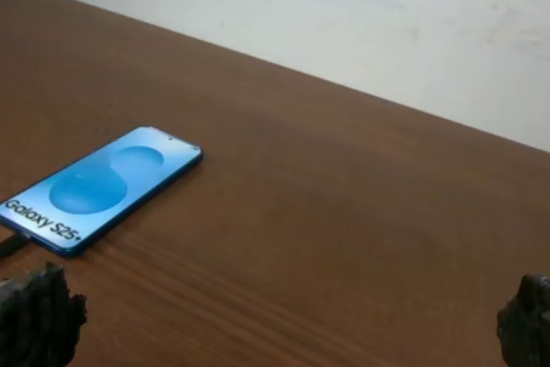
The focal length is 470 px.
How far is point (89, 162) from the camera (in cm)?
39.1
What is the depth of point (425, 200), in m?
0.443
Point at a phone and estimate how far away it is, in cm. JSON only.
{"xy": [66, 210], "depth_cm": 33.8}
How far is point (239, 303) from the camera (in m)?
0.303
